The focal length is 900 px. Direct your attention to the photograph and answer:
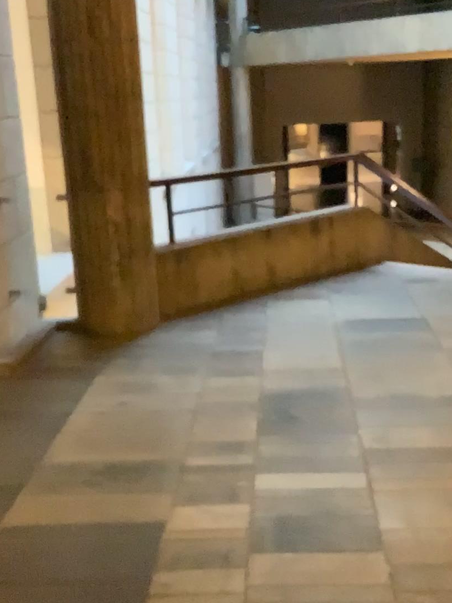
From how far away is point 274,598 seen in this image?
2681 mm

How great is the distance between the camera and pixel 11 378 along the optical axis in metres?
4.85

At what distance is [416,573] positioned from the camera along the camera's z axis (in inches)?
109

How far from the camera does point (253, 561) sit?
9.53ft

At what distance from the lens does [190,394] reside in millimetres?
4507

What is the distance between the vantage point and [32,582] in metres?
2.84

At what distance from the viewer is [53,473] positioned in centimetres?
367

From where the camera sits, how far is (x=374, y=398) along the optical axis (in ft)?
14.2
